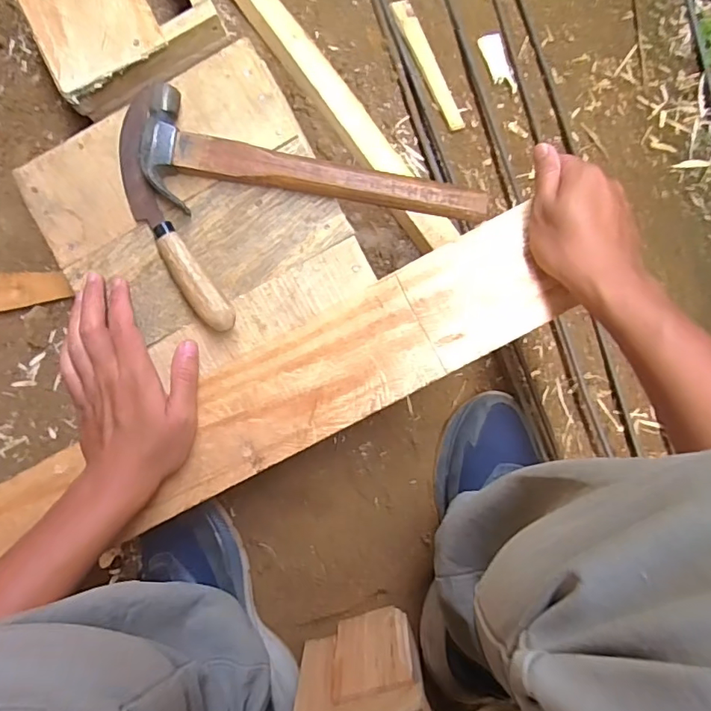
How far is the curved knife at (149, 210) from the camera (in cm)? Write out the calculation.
Edges: (152, 84), (215, 331)
Physical size parallel to the image plane ≈ 20.6 cm
Size in pixels = √((215 - 152)² + (331 - 84)²) = 255 px
Focal length ≈ 500 px
Depth = focal length · physical size / size in pixels = 500 · 20.6 / 255 = 40.4 cm
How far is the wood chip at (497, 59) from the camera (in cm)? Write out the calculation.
Edges: (492, 33), (513, 93)
Physical size parallel to the image plane ≈ 7.4 cm
Size in pixels = √((513 - 492)² + (93 - 33)²) = 64 px
Depth = focal length · physical size / size in pixels = 500 · 7.4 / 64 = 57.8 cm
